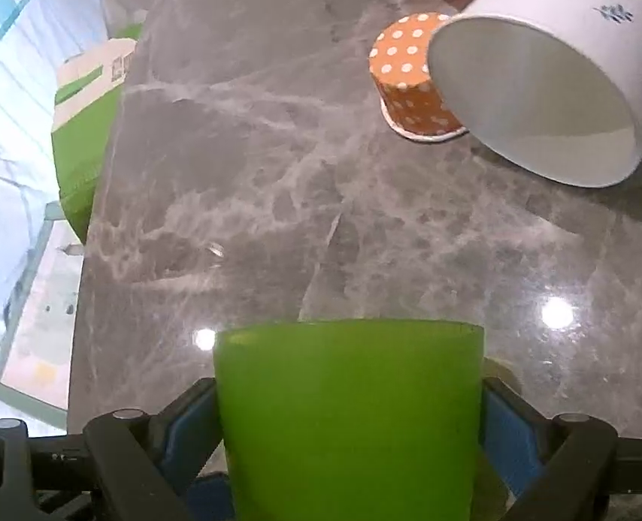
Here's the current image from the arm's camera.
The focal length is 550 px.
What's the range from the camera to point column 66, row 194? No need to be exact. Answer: 45 cm
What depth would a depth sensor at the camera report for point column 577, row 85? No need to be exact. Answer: 13 cm
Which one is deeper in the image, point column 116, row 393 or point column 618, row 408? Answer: point column 116, row 393
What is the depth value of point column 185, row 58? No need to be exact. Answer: 31 cm
